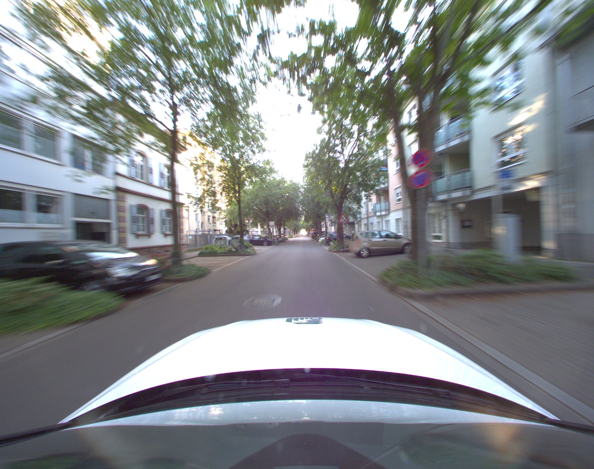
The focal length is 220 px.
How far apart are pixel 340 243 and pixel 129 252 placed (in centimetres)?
1402

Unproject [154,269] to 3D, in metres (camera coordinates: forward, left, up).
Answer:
(6.61, 4.35, -1.08)

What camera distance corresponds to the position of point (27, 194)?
1031 centimetres

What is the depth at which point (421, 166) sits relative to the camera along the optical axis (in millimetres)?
5212

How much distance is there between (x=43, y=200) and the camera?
10.3 meters

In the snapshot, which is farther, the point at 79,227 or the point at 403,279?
the point at 79,227

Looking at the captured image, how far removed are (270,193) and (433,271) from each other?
85.5 ft

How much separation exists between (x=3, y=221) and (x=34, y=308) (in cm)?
741

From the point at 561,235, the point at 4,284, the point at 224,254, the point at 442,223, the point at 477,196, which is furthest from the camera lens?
the point at 224,254

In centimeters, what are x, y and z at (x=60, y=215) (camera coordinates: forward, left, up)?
(1014, 1096, 78)

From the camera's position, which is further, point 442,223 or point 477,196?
point 442,223

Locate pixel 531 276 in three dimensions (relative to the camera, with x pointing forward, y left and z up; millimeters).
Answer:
(5251, -5444, -1005)

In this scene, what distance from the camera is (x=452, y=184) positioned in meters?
12.4

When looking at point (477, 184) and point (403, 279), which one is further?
point (477, 184)

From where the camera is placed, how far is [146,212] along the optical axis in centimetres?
1562

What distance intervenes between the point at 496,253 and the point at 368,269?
4077 millimetres

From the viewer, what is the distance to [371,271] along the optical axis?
8.74m

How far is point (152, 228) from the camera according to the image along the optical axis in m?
16.0

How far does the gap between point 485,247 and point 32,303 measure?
11278mm

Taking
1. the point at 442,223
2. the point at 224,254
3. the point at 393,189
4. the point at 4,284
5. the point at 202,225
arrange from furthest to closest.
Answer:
the point at 202,225 → the point at 393,189 → the point at 224,254 → the point at 442,223 → the point at 4,284

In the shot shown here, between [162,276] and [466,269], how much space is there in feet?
27.4

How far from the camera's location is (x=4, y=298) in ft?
13.3

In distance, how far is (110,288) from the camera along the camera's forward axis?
569 cm
